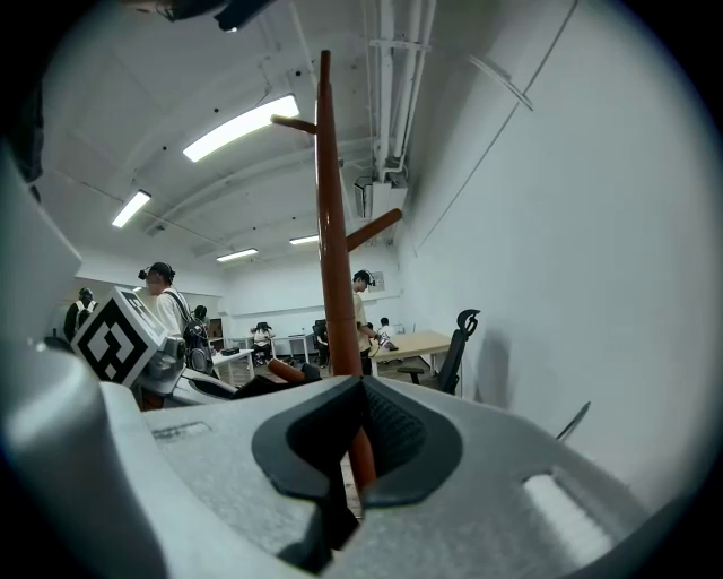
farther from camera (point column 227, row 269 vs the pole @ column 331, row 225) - Point column 227, row 269.
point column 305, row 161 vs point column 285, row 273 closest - Point column 305, row 161.
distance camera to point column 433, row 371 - 2.41 meters.
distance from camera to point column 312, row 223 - 3.89 meters.
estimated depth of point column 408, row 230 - 3.30 meters.
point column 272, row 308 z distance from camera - 4.59 meters.
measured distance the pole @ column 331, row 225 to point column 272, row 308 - 5.15 meters.
